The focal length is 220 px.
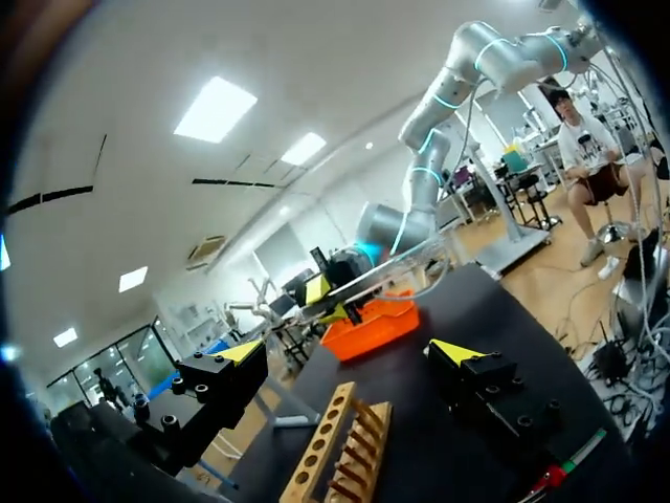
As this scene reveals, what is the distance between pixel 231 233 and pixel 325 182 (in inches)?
92.73

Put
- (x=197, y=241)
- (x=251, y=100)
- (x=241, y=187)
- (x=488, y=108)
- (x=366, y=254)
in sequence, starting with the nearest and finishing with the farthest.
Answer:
(x=366, y=254) < (x=251, y=100) < (x=241, y=187) < (x=197, y=241) < (x=488, y=108)

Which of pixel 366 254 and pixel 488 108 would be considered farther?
pixel 488 108

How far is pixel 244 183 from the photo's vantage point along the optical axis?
112.48 inches

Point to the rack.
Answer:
[324,450]

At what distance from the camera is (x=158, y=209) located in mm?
1854

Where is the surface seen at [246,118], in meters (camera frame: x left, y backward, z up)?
(0.982, -1.707, 1.420)

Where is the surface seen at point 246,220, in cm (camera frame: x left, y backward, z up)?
(203.4, -419.2, 85.6)

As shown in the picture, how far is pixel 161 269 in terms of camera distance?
306.1 cm

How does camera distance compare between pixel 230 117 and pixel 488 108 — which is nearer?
pixel 230 117

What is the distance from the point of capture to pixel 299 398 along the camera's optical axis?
538 mm

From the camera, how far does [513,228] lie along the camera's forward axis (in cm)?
187.9

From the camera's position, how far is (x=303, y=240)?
5.830m

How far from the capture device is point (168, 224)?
225.5 cm

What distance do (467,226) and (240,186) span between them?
4.284 m

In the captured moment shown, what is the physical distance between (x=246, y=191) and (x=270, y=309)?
193.5cm

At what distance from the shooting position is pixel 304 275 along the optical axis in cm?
598.9

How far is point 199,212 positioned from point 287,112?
6.000 feet
